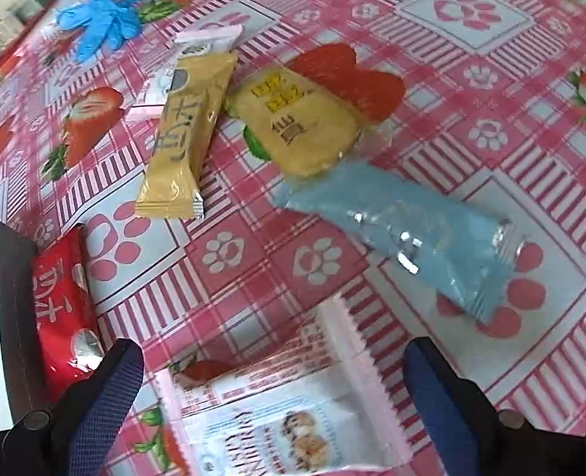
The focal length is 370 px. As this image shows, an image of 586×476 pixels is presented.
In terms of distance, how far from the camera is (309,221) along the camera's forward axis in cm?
15.1

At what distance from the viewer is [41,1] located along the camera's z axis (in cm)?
156.9

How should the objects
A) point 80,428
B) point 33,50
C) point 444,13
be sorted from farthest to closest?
point 33,50 > point 444,13 > point 80,428

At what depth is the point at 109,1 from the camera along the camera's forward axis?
0.296 m

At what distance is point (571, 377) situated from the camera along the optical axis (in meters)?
0.097

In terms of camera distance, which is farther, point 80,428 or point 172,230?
point 172,230

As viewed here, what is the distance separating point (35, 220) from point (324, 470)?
0.226m

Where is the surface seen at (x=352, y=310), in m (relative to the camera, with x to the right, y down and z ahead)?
(0.021, 0.026, 0.130)

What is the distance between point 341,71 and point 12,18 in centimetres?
240.2

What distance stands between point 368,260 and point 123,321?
0.110 meters

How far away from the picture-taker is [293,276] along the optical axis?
0.142 m

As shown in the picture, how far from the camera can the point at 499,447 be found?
0.204 ft

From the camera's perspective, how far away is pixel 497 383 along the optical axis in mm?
105

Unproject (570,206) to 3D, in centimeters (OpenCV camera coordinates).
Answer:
(11.6, -1.4, 12.2)

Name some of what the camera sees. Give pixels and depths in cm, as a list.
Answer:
- light blue packet (407, 226): 12.5 cm
- tan stick packet (187, 136): 16.6 cm
- yellow round-snack packet (298, 124): 14.6 cm
- red packet (64, 310): 14.2 cm

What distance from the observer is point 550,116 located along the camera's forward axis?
0.465 feet

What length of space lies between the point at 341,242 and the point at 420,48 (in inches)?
4.93

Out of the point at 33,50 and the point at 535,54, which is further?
the point at 33,50
